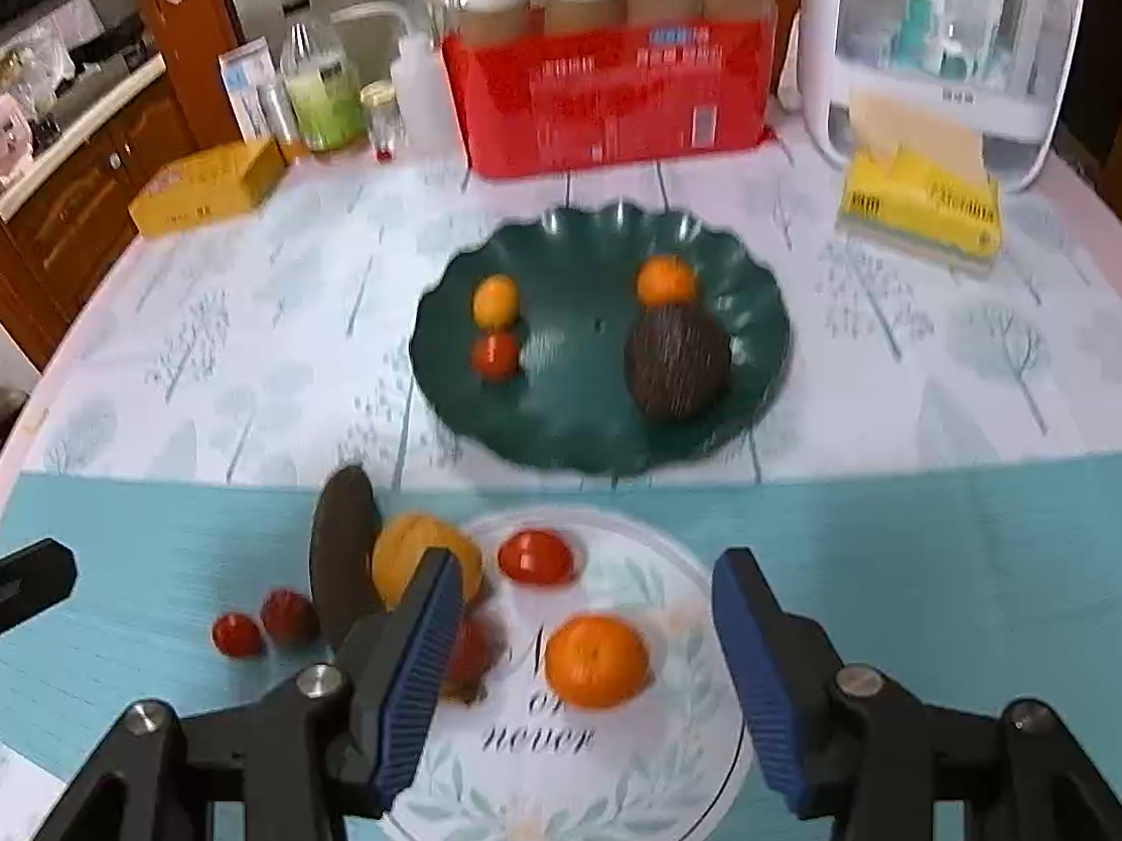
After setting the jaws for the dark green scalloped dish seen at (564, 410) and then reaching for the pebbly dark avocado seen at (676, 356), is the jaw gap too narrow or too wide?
too wide
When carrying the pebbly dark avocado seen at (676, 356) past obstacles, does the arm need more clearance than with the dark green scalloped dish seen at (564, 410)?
no
